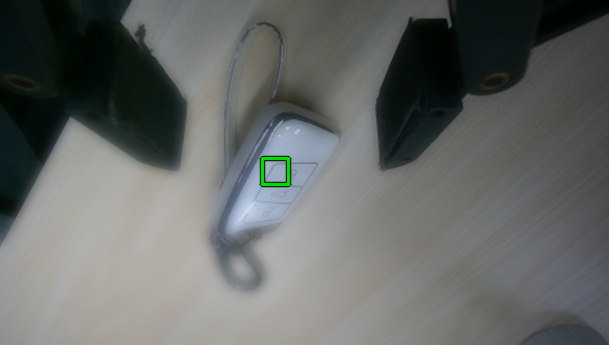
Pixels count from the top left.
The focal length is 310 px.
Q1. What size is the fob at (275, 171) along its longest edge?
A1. 2.5 inches

